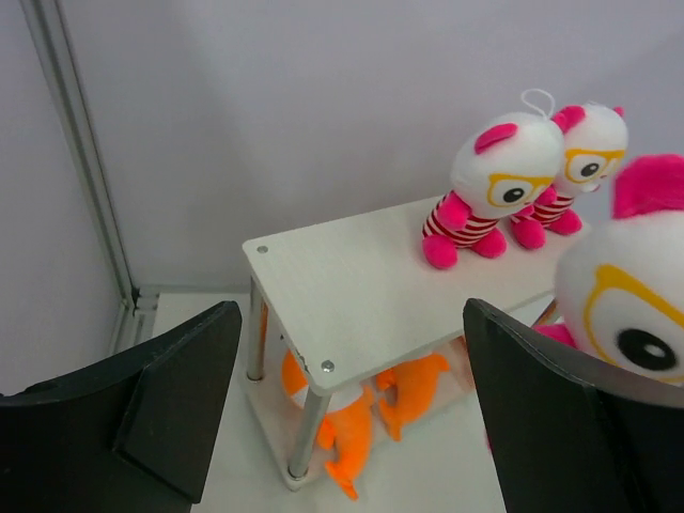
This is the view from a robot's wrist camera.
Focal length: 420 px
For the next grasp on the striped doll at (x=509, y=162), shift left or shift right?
That's right.
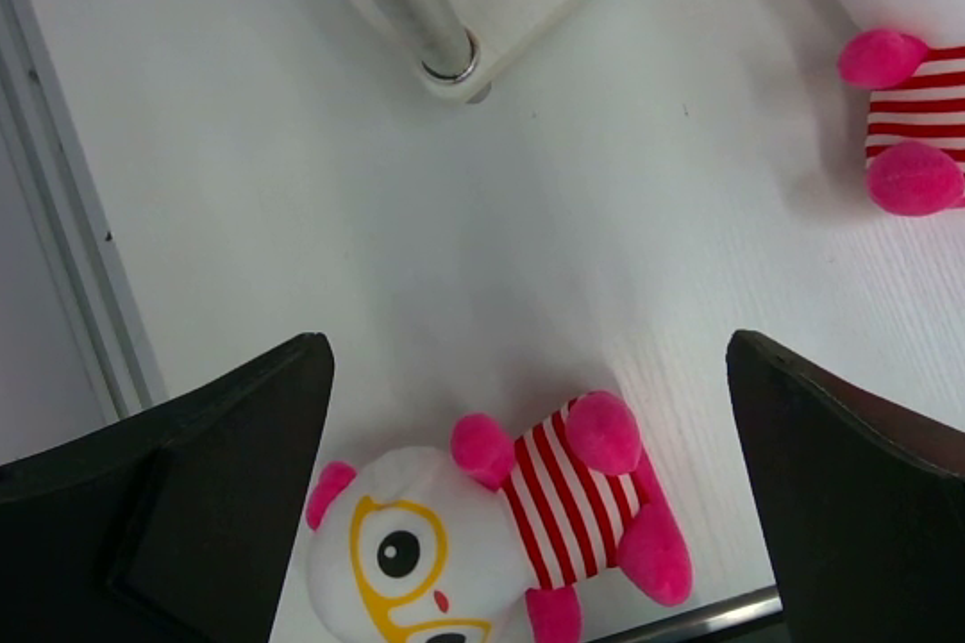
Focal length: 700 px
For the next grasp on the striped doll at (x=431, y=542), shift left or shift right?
That's left.
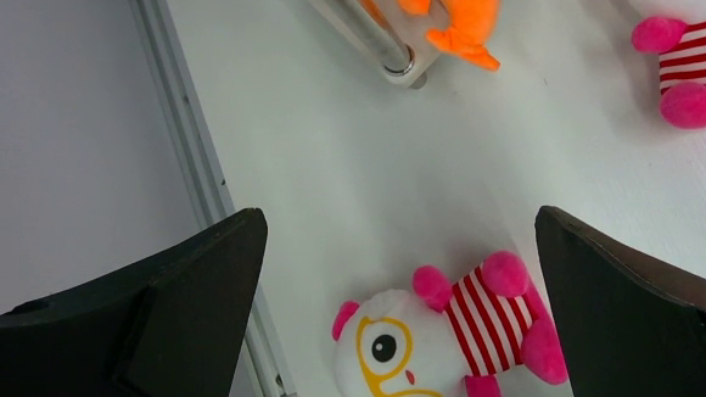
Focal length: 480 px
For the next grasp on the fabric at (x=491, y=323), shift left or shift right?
That's right.
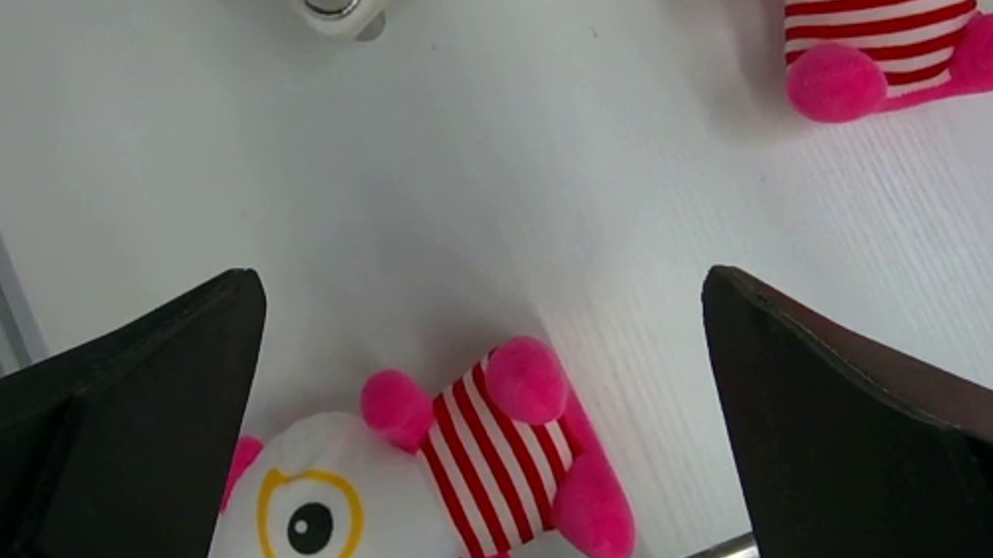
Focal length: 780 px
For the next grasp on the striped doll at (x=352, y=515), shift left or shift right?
That's left.
